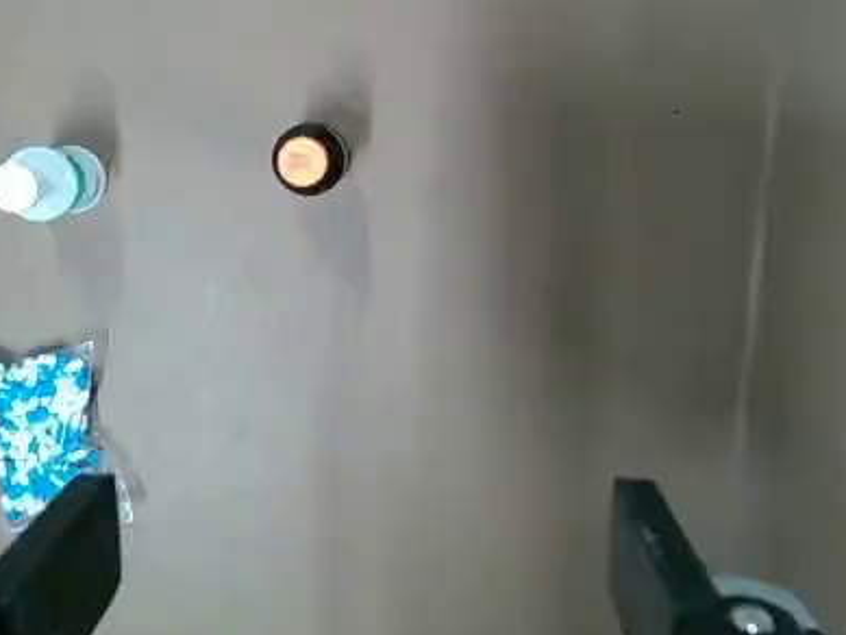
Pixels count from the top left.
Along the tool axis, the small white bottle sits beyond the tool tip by 346 millimeters.
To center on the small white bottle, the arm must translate left.
